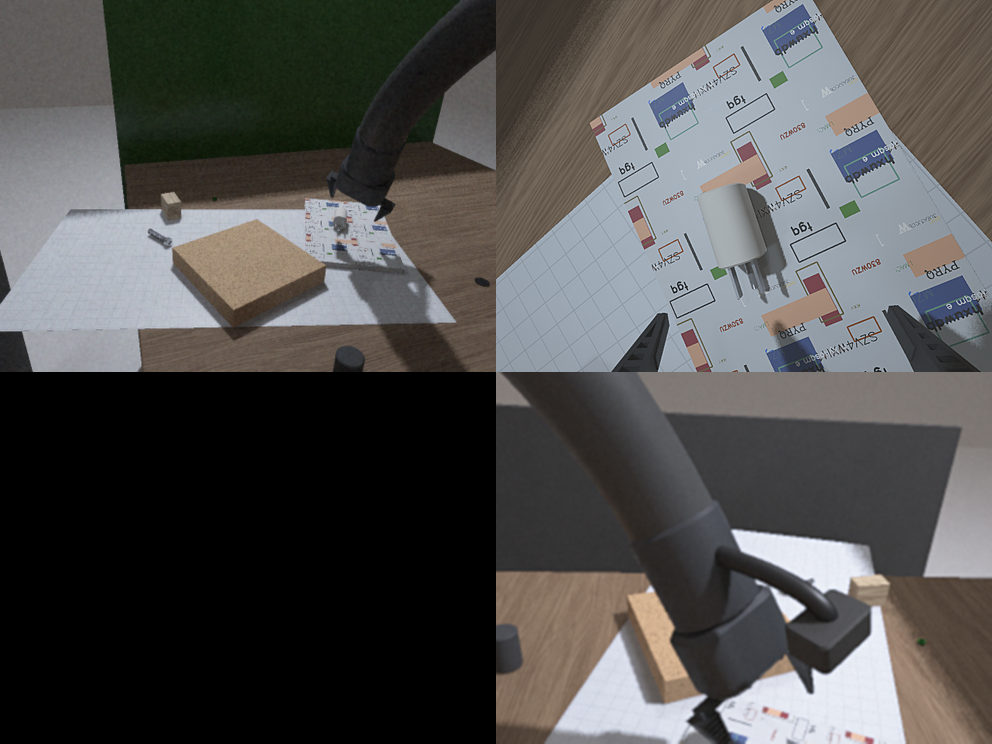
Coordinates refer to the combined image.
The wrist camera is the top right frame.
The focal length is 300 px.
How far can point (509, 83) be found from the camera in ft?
0.78

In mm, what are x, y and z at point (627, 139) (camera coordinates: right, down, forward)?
(-76, -30, 197)

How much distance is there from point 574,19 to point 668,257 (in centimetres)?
18.9

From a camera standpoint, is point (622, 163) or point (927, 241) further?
point (622, 163)

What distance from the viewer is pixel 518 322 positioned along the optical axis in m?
0.23

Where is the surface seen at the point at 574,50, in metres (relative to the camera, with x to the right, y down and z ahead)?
(-0.126, -0.100, 0.223)

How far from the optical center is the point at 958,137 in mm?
159

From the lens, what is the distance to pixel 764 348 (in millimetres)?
170

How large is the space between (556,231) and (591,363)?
97mm

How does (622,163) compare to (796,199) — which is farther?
(622,163)

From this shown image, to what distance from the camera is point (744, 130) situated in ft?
0.58

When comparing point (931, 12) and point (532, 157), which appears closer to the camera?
point (931, 12)

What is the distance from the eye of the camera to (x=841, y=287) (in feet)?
0.53

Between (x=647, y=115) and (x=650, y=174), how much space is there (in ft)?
0.13

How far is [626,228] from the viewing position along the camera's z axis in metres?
0.21

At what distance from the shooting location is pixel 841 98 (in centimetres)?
16.4

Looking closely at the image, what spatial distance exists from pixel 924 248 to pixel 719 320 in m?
0.12

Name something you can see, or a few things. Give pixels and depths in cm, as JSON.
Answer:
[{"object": "plug", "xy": [733, 232], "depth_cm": 14.7}, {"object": "book", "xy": [805, 201], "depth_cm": 16.7}]
